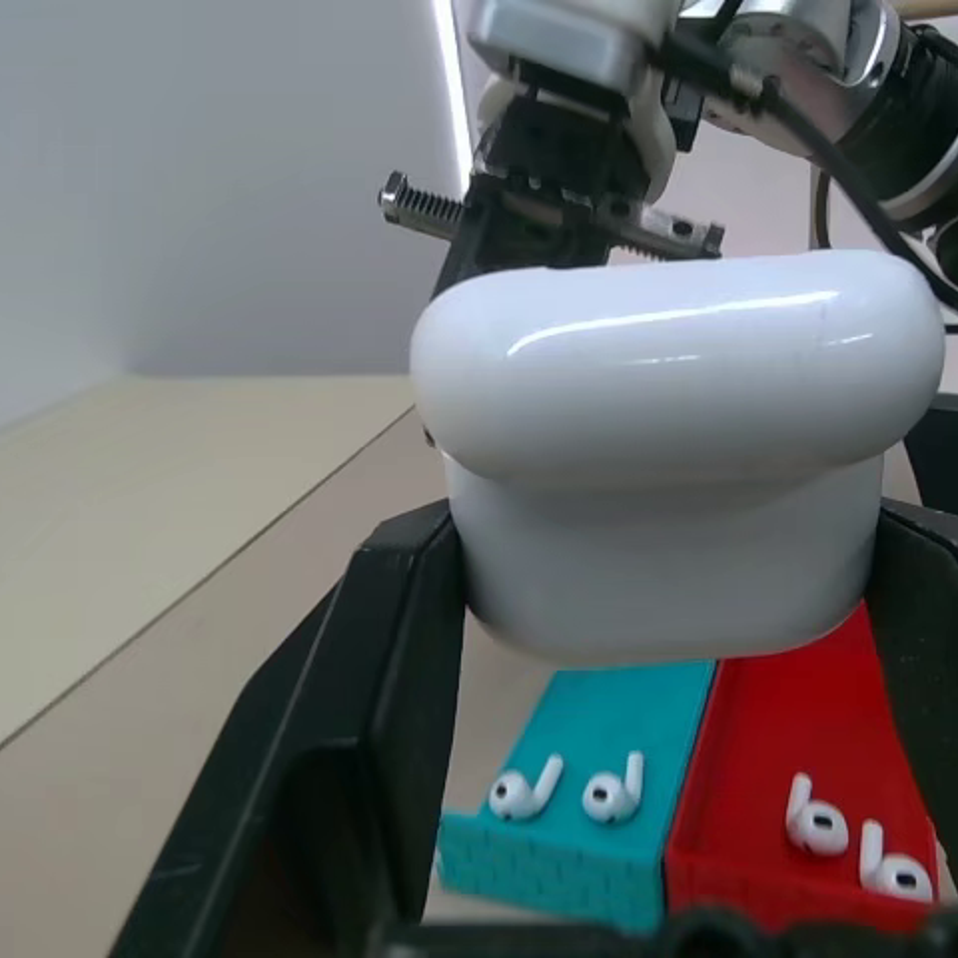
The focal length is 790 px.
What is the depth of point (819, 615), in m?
0.092
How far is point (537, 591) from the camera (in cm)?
9.1
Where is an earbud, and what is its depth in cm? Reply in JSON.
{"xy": [613, 799], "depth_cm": 25.1}
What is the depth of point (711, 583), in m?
0.091
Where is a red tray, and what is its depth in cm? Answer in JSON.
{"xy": [723, 827], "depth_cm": 24.4}
